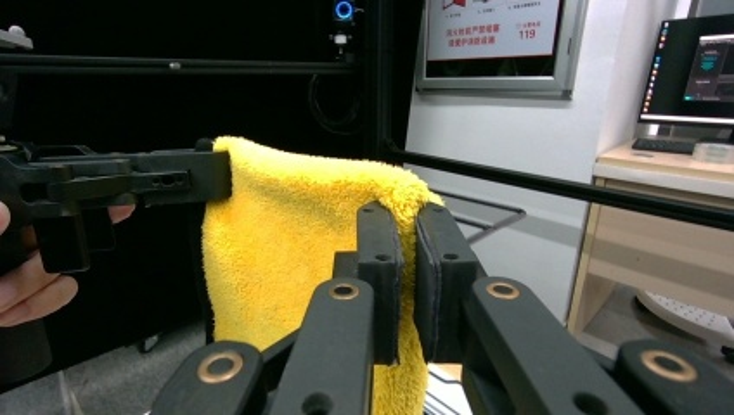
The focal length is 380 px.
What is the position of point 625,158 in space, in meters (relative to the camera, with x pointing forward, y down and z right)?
(1.176, -0.155, 0.817)

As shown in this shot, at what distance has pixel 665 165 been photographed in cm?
109.6

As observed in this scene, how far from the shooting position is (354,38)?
1.38m

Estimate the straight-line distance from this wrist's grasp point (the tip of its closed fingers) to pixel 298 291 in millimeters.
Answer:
75

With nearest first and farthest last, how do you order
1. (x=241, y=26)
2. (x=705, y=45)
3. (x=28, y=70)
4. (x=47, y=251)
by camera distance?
(x=47, y=251) < (x=28, y=70) < (x=241, y=26) < (x=705, y=45)

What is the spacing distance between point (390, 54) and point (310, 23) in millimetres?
301

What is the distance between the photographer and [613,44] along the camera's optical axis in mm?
1100

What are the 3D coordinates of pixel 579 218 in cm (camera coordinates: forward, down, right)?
(128.7, 3.9, 73.1)

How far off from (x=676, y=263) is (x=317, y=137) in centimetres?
127.7

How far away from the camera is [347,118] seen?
4.941ft

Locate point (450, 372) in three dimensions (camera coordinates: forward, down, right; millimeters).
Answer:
(492, 217, 111)

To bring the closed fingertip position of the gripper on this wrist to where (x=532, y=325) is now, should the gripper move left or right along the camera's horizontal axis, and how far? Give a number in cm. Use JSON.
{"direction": "right", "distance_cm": 1.8}

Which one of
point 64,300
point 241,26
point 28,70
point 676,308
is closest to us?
point 64,300

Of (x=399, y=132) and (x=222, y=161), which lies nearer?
(x=222, y=161)

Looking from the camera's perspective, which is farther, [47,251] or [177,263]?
[177,263]

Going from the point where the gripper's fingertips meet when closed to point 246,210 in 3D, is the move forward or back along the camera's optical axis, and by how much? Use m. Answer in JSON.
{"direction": "forward", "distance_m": 0.068}

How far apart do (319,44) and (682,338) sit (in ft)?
5.90

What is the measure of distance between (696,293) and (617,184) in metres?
0.40

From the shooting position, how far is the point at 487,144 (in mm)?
1457

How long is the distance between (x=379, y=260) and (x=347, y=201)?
0.05 m

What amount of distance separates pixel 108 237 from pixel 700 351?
75.12 inches

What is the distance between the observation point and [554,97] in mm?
1247

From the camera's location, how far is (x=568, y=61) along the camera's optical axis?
1.18 meters

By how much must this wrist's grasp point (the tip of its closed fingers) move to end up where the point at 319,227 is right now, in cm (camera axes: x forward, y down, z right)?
(3.7, 0.1, -2.7)

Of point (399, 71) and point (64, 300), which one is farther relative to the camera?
point (399, 71)

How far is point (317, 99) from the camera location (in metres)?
1.42

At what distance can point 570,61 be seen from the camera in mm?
1178
